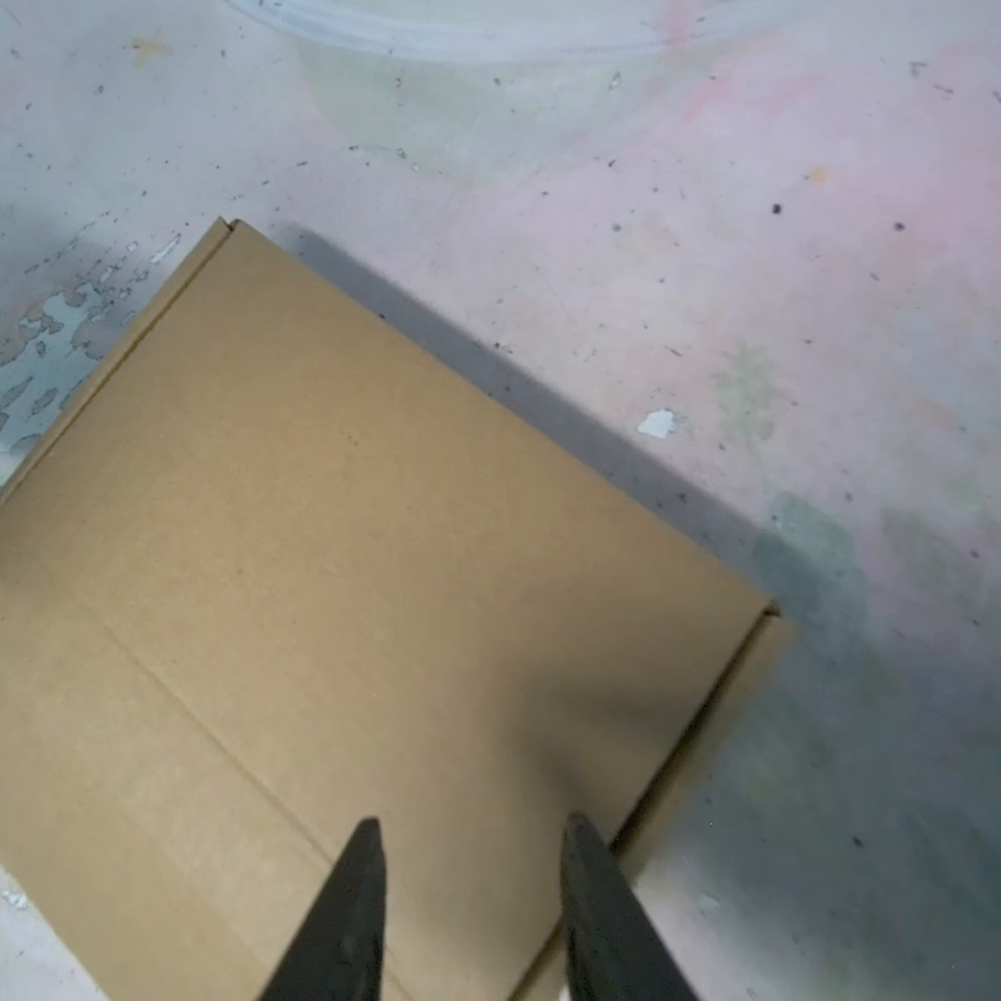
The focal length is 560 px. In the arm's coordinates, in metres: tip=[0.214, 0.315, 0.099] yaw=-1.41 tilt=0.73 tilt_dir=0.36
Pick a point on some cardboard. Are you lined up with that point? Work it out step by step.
Cardboard: at (294, 606)
Going straight down, the gripper lands at: (492, 792)
Gap right in the picture ≈ -0.054 m
Gap up in the picture ≈ 0.043 m
Picture right, in the arm's axes = (cos(yaw), sin(yaw)) = (cos(-1.41), sin(-1.41)) = (0.160, -0.987)
Picture up, in the arm's axes = (-sin(yaw), cos(yaw)) = (0.987, 0.160)
Move = gap right × picture right + gap up × picture up = -0.054 × (0.160, -0.987) + 0.043 × (0.987, 0.160) = (0.034, 0.060) m
Goal = tip + move = (0.214, 0.315) + (0.034, 0.060) = (0.248, 0.375) m
Distance to move = √(0.034² + 0.060²) = 0.069 m
Lined up (within 0.02 m)? 0.069 ≥ 0.02, so no
